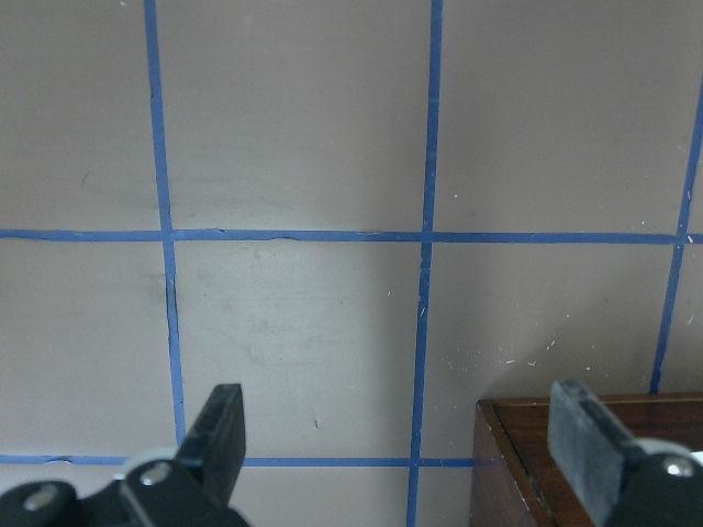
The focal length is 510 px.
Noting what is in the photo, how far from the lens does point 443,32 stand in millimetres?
434

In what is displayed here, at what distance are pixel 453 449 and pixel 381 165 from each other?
11.74 inches

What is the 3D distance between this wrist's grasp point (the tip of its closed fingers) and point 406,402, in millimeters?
372

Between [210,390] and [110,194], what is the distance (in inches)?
8.17

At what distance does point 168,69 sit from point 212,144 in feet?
0.231

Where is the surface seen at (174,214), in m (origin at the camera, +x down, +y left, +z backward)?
(-0.044, 0.169, -0.466)

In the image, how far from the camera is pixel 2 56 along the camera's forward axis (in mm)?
431

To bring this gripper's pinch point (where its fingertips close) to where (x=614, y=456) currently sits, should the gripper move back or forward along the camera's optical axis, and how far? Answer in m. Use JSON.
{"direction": "back", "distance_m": 0.053}

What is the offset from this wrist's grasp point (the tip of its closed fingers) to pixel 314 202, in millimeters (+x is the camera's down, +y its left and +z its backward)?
(-93, 52, -307)

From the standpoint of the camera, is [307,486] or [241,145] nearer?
[241,145]

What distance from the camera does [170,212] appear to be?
46.6 cm

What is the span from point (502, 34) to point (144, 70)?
306 millimetres

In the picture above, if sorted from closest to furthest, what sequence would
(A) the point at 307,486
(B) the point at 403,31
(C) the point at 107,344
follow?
1. (B) the point at 403,31
2. (C) the point at 107,344
3. (A) the point at 307,486

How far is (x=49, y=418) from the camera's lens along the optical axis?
51.2cm

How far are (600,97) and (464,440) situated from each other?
35.2 cm

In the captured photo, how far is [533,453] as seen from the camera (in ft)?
1.394

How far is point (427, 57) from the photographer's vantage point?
43.9 cm

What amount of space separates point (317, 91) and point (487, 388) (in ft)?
1.068

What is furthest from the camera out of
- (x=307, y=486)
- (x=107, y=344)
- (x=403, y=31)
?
(x=307, y=486)

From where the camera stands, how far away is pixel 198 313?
48.9 cm

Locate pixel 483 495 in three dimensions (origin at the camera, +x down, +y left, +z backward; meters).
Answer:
(0.221, -0.118, -0.486)

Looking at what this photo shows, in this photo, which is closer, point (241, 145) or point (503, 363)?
point (241, 145)

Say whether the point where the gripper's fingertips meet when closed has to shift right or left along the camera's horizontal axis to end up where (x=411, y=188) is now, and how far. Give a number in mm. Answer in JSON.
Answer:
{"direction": "right", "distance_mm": 35}

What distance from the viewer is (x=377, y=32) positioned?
1.422 feet

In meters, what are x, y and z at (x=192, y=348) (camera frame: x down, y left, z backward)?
(0.083, 0.162, -0.497)

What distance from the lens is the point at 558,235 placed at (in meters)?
0.478

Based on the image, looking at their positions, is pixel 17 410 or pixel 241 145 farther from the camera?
pixel 17 410
